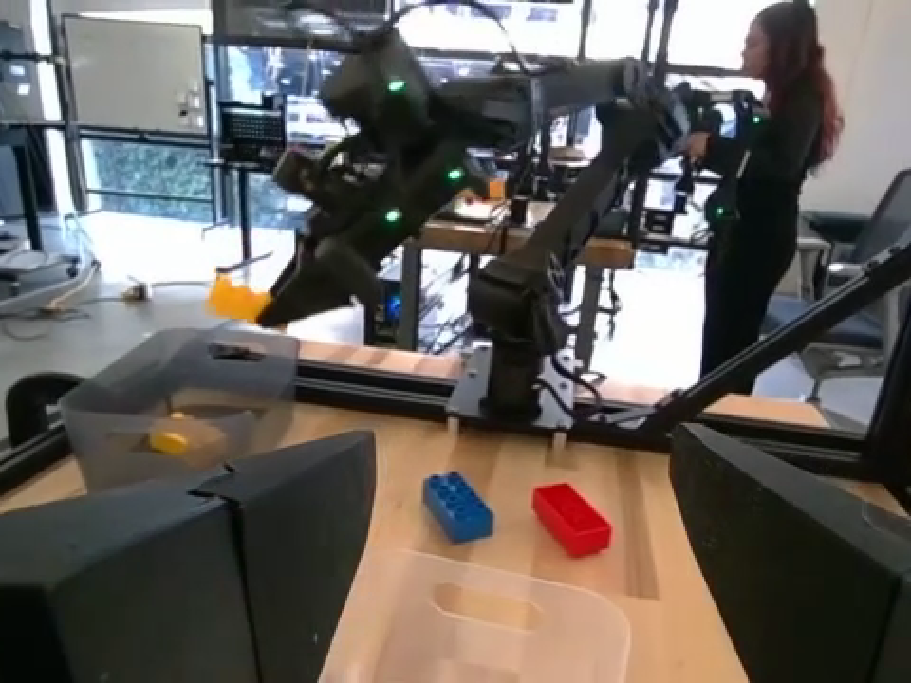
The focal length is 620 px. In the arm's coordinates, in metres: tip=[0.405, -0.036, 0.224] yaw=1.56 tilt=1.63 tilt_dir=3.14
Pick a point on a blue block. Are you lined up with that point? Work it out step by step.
Blue block: pixel (462, 513)
Spot straight below the gripper: below the image
Error right in the image ~ 0.005 m
Error up in the image ~ 0.308 m
Image right, in the arm's axes = (cos(yaw), sin(yaw)) = (cos(1.56), sin(1.56)) = (0.011, 1.000)
Image up, in the arm's axes = (-sin(yaw), cos(yaw)) = (-1.000, 0.011)
Move = error right * image right + error up * image up = 0.005 * (0.011, 1.000) + 0.308 * (-1.000, 0.011) = (-0.308, 0.008) m
Goal = tip + move = (0.405, -0.036) + (-0.308, 0.008) = (0.097, -0.028) m
Length of the move = sqrt((-0.308)**2 + 0.008**2) = 0.308 m
Lined up (within 0.02 m)? 0.308 >= 0.02, so no
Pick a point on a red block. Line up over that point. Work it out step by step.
Red block: pixel (570, 518)
Spot straight below the gripper: below the image
Error right in the image ~ 0.088 m
Error up in the image ~ 0.315 m
Image right, in the arm's axes = (cos(yaw), sin(yaw)) = (cos(1.56), sin(1.56)) = (0.011, 1.000)
Image up, in the arm's axes = (-sin(yaw), cos(yaw)) = (-1.000, 0.011)
Move = error right * image right + error up * image up = 0.088 * (0.011, 1.000) + 0.315 * (-1.000, 0.011) = (-0.314, 0.091) m
Goal = tip + move = (0.405, -0.036) + (-0.314, 0.091) = (0.091, 0.055) m
Length of the move = sqrt((-0.314)**2 + 0.091**2) = 0.327 m
Lined up before moving (within 0.02 m)? 0.327 >= 0.02, so no
